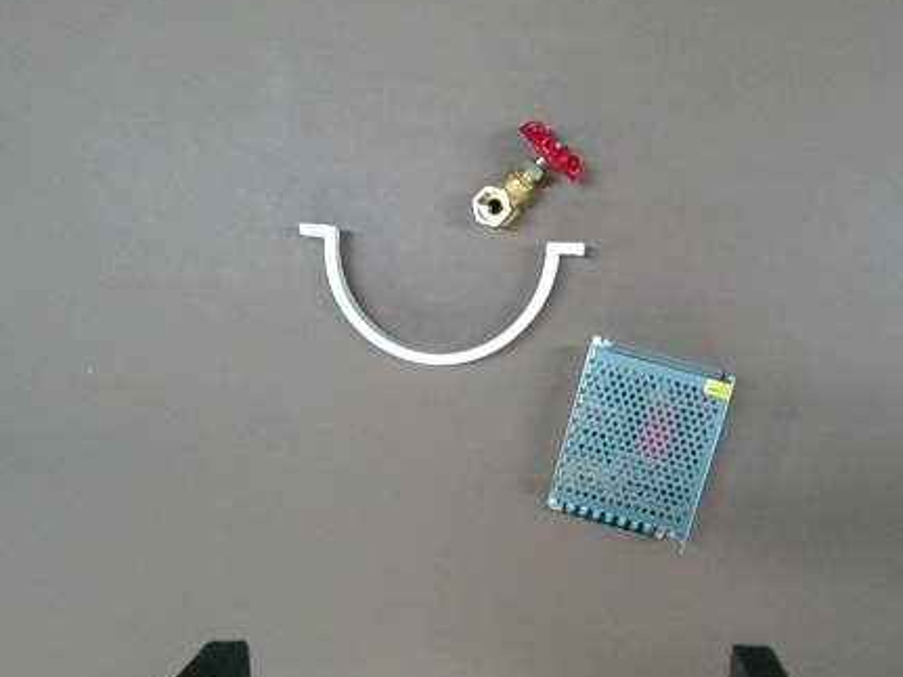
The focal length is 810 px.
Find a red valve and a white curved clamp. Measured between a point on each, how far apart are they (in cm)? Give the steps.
Red valve: pixel (541, 137), depth ≈ 53.0 cm
White curved clamp: pixel (560, 248), depth ≈ 55.7 cm
Offset across the image ≈ 6.9 cm
Depth offset = 55.7 - 53.0 = 2.7 cm
Total distance = √(offset across the image² + depth offset²) = √(6.9² + 2.7²) = 7.4 cm
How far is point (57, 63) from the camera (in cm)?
57.2
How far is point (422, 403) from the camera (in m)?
0.596
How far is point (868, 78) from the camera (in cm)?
55.8
